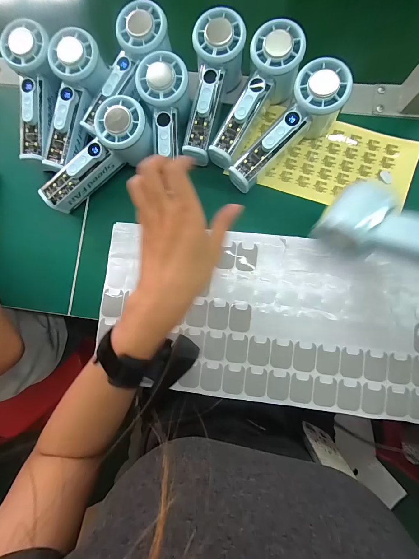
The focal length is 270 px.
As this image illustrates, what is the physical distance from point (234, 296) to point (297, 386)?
0.13m

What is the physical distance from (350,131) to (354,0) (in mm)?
387

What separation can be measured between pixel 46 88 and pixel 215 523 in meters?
0.47

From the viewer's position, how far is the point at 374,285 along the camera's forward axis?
315 millimetres

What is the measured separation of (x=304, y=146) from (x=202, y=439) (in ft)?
1.16

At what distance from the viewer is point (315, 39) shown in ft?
1.86

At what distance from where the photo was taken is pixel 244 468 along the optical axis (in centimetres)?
22.2

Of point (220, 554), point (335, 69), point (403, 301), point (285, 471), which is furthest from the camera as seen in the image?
point (403, 301)

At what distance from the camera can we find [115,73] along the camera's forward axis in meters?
0.31

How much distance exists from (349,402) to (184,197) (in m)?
0.29

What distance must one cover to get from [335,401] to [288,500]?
5.63 inches

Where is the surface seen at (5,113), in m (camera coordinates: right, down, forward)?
(-0.283, -0.230, 0.370)

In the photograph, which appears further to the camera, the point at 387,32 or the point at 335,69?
the point at 387,32

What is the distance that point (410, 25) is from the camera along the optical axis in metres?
0.46

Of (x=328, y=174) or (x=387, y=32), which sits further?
(x=387, y=32)

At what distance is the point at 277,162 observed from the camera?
0.33m

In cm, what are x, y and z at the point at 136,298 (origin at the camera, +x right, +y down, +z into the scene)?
(-6.7, 1.7, 24.4)

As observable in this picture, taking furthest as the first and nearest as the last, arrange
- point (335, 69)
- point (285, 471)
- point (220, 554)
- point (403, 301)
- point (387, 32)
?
point (387, 32) → point (403, 301) → point (335, 69) → point (285, 471) → point (220, 554)

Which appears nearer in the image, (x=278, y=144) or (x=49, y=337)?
(x=278, y=144)

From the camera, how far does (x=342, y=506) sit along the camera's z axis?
0.652 ft

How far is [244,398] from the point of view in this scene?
0.32 metres

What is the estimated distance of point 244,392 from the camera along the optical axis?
1.048 feet

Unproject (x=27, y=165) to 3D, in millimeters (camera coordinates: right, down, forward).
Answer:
(-258, -163, 379)
